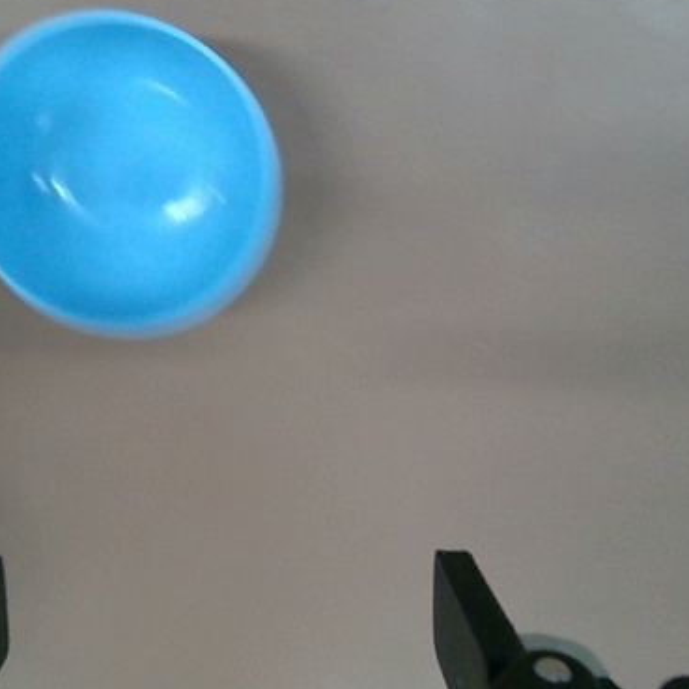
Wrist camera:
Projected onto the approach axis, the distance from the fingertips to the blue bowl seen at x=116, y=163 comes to 195 millimeters.
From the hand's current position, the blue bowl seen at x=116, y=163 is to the left.
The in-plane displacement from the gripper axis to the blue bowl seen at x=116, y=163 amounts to 63 millimeters left and 108 millimeters up.
